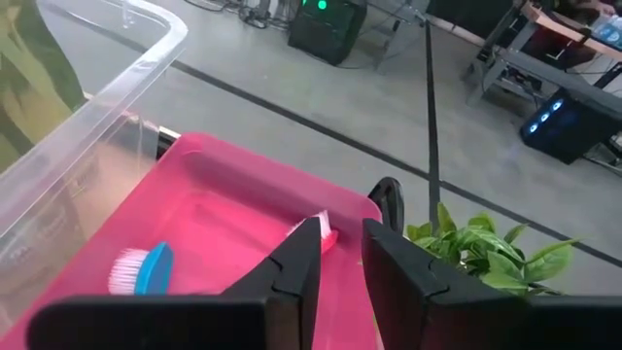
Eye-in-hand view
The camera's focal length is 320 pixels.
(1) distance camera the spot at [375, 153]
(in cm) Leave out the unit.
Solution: 200.4
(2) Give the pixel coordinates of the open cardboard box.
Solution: not in frame
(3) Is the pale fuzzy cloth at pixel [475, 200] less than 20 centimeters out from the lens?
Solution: not in view
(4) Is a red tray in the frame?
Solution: yes
